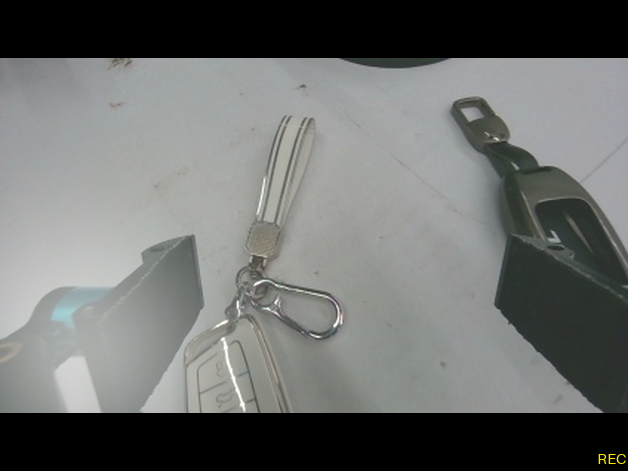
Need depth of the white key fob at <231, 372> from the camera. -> 0.126m.
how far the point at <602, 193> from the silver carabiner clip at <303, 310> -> 0.168m.
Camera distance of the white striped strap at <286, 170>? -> 0.171m.
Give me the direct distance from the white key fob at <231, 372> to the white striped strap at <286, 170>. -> 0.101m.
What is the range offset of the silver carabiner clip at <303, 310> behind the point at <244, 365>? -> 0.022m.
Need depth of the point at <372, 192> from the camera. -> 0.178m.
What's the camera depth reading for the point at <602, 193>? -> 0.168m.
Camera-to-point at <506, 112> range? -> 0.200m.
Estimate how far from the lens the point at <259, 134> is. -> 0.206m.
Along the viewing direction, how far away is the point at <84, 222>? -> 0.183m.
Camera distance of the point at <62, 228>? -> 0.183m.
